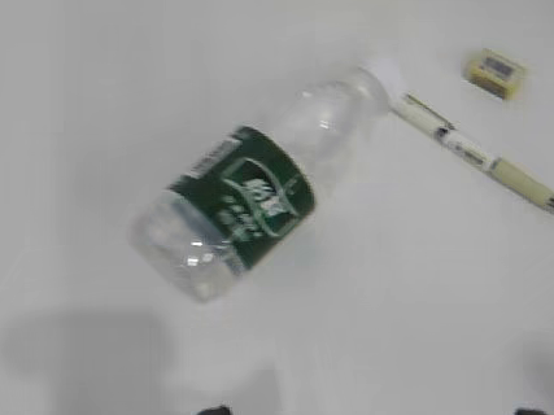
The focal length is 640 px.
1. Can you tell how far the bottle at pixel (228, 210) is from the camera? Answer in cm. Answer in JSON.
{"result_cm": 30.7}
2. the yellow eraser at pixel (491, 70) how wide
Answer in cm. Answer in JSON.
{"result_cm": 2.2}
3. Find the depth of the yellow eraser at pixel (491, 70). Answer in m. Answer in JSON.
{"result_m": 0.405}
